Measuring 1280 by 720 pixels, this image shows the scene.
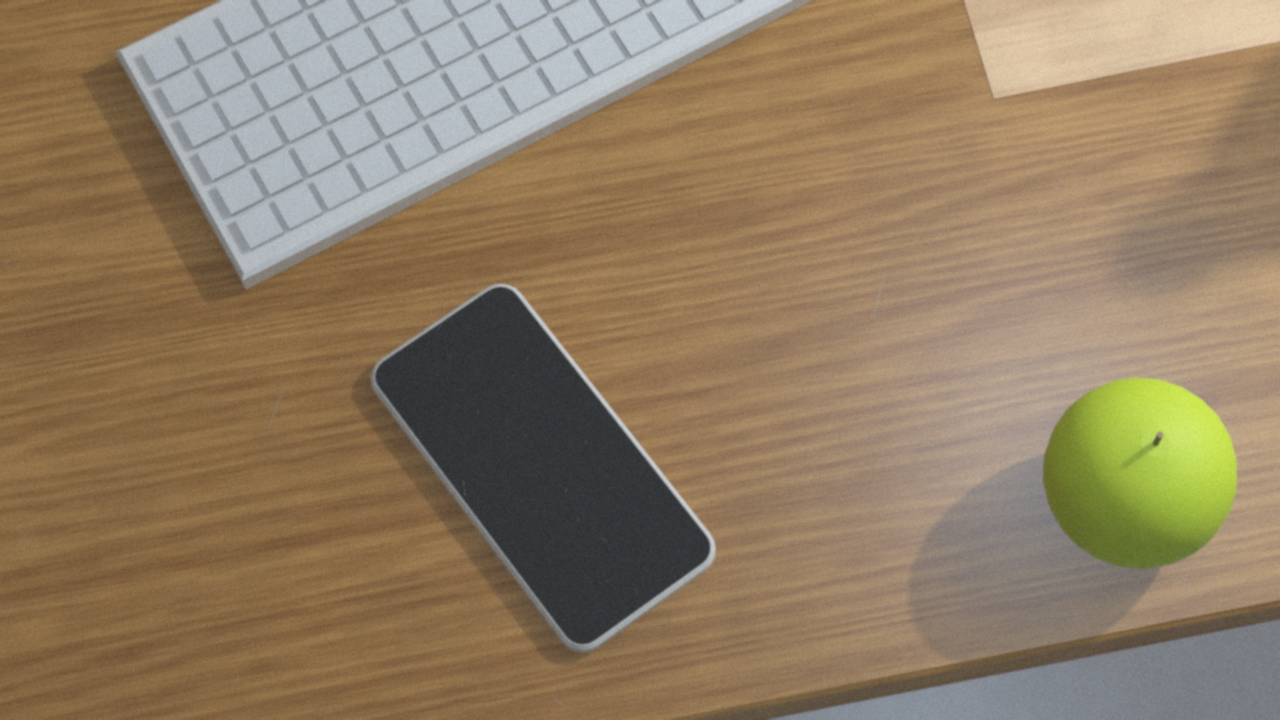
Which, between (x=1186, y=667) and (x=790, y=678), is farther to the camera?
(x=1186, y=667)

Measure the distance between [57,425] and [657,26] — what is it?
31.8 centimetres

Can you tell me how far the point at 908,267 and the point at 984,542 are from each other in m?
0.13

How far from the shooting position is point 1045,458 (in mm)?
998

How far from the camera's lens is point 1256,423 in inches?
41.04

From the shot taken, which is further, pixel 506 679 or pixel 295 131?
pixel 295 131

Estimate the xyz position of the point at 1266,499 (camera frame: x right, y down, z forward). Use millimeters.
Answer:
(264, 59, 1030)

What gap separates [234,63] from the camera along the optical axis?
43.04 inches

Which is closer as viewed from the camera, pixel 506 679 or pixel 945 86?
pixel 506 679

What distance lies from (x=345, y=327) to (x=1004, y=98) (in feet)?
1.03

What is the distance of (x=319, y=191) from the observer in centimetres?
106.9

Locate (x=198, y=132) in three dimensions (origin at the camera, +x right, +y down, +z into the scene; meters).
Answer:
(-0.195, -0.101, 1.081)

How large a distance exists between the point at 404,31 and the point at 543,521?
0.24 m

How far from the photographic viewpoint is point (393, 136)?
1.08 meters

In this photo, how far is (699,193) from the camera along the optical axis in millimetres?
1086

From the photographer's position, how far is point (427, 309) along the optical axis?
1.07 m

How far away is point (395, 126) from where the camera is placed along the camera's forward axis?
3.545 feet

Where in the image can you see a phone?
(543,468)
